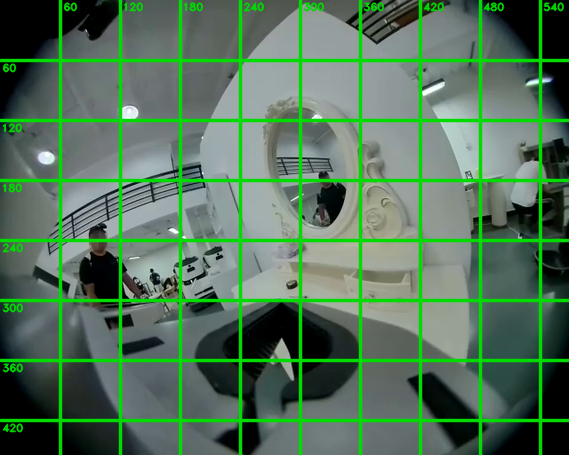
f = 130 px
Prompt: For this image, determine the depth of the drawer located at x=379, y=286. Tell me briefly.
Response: Close to 24.6 cm.

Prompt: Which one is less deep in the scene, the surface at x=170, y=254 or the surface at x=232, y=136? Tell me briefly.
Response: The surface at x=232, y=136, by the look of it.

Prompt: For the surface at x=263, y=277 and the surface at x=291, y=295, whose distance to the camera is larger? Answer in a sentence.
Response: My answer is the surface at x=263, y=277.

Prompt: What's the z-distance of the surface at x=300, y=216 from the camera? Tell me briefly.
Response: Estimated at 71.7 cm.

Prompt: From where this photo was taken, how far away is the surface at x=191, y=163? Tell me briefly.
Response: Roughly 359.3 cm from the viewpoint.

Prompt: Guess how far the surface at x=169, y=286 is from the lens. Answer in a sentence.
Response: That's 384.3 cm.

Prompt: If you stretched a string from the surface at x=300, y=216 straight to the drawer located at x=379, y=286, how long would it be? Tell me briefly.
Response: Just about 52.9 cm.

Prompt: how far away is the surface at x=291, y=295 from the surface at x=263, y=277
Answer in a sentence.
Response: The distance is about 34.7 cm.

